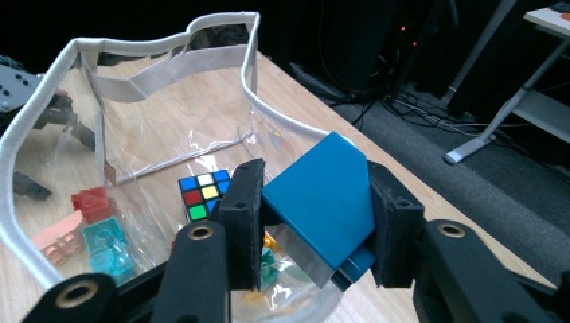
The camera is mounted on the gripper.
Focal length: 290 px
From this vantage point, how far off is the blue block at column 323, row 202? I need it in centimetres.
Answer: 8.4 centimetres
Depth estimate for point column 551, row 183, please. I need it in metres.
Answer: 1.599 metres
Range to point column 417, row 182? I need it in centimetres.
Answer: 46.8 centimetres
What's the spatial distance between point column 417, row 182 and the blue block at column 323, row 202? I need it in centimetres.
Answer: 43.3 centimetres
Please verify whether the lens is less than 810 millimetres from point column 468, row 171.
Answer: no
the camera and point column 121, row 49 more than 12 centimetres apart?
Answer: yes
